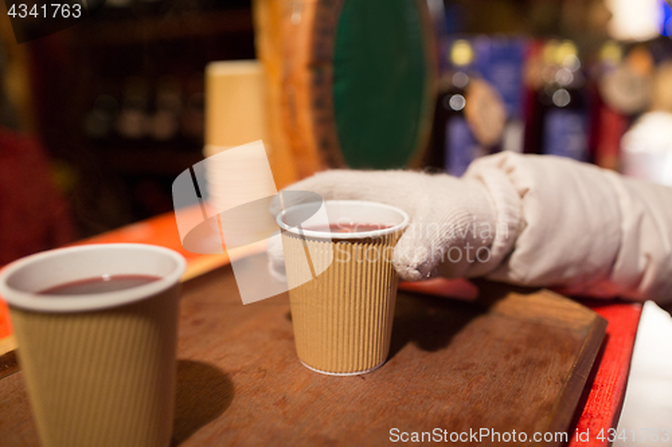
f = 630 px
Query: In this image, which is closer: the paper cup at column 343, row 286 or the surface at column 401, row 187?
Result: the paper cup at column 343, row 286
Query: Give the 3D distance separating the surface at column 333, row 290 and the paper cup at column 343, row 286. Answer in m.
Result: roughly 0.006 metres
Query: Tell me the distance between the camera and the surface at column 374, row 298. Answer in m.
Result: roughly 0.381 metres
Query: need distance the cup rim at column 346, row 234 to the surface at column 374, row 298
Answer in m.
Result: roughly 0.050 metres
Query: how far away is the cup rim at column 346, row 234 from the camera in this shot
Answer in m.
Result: roughly 0.356 metres
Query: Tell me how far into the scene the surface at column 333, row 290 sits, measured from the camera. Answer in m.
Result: roughly 0.373 metres
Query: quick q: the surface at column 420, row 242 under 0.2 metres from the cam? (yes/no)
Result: no
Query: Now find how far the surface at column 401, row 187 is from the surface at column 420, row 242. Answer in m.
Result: roughly 0.088 metres
